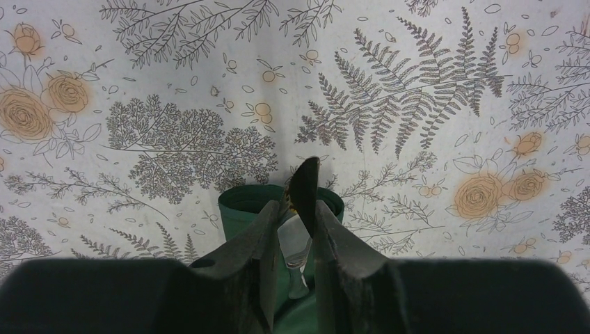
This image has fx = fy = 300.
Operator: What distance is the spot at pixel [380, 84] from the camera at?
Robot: approx. 21.7cm
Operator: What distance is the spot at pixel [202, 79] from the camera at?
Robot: approx. 21.4cm
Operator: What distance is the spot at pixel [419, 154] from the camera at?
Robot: approx. 24.0cm
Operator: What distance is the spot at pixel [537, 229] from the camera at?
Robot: approx. 27.1cm
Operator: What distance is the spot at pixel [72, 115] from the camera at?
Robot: approx. 22.3cm
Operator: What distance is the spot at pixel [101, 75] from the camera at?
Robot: approx. 21.2cm
